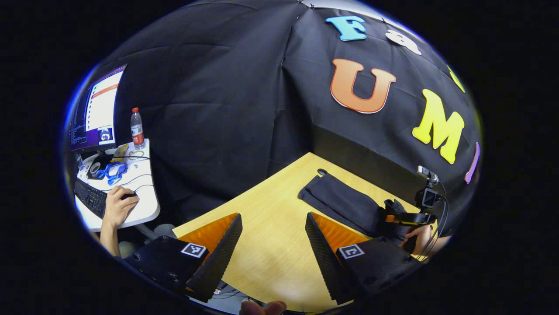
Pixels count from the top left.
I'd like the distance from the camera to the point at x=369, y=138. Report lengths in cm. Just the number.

52.8

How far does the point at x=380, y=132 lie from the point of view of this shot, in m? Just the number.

0.489

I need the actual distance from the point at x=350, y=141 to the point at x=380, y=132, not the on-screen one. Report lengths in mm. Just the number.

158

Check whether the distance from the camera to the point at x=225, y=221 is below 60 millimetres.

no

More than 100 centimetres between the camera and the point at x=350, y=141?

no

